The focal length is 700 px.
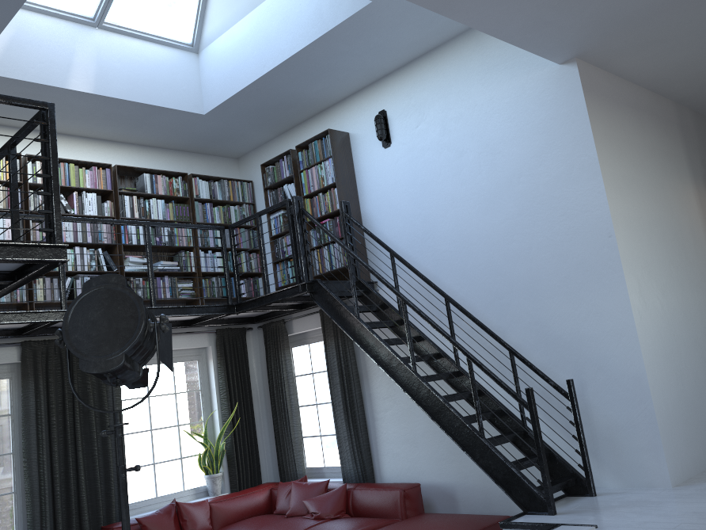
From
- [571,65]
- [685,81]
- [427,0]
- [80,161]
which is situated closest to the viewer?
[427,0]

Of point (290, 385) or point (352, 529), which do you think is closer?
point (352, 529)

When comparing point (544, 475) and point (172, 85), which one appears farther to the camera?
point (172, 85)

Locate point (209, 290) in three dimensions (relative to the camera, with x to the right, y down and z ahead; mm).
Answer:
(-1600, 280, 7857)

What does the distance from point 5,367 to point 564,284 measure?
509 cm

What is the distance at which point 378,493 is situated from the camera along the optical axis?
6.51m

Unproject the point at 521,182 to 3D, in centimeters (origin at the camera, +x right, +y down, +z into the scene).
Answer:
(143, -69, 588)

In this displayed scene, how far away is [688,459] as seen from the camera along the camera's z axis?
5266 mm

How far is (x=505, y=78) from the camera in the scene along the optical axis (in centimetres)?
600

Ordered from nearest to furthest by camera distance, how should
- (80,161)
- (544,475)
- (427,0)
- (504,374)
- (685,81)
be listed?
(427,0)
(544,475)
(504,374)
(685,81)
(80,161)

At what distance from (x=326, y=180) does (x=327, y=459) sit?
3052 mm

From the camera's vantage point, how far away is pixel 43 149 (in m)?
3.99

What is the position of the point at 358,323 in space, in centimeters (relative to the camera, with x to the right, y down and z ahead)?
(5, 50, 605)

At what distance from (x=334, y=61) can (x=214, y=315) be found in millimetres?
2935

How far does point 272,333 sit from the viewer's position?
8113 millimetres

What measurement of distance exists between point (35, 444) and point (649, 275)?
18.1 ft

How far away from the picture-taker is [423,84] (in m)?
6.67

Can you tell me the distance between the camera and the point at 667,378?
17.5 ft

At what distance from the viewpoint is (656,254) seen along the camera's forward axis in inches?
226

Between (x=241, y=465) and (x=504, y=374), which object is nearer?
(x=504, y=374)

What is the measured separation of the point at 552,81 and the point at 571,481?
3122 mm

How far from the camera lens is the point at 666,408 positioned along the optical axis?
17.1 ft

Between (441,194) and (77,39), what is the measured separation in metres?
3.70
